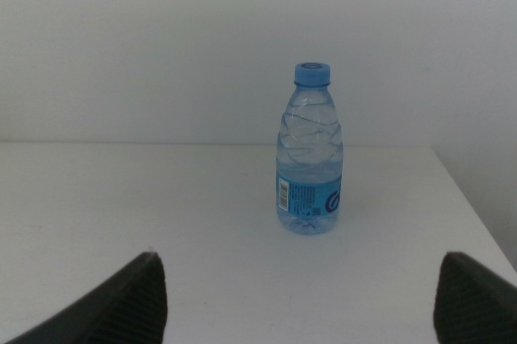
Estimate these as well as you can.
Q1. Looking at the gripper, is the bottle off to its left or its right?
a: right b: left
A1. a

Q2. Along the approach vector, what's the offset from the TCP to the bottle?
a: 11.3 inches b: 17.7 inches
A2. a

